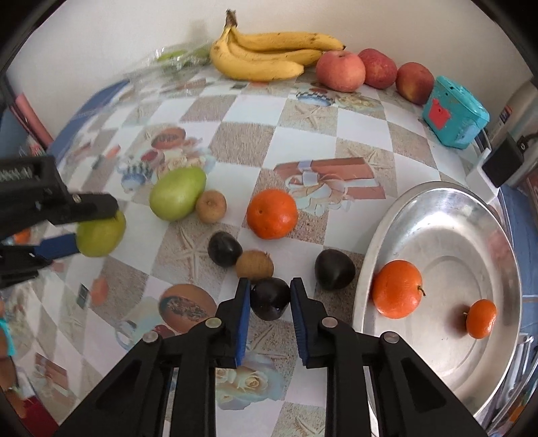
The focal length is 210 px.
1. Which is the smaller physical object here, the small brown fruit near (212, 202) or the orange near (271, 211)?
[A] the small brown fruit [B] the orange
[A] the small brown fruit
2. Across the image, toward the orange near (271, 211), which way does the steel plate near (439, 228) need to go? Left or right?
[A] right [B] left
[B] left
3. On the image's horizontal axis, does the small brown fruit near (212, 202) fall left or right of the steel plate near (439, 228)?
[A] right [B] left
[B] left
